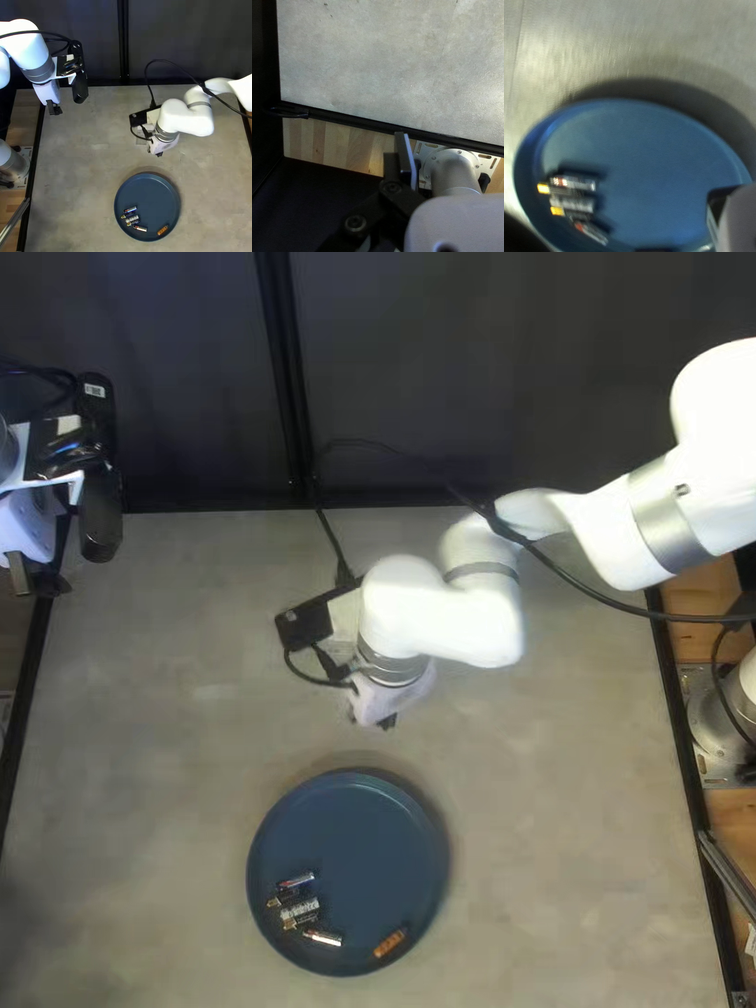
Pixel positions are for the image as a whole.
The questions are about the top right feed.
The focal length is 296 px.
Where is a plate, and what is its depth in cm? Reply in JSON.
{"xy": [632, 146], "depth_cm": 29.2}
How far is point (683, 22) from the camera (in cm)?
23.3
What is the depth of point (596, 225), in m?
0.351
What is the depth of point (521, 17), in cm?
24.7
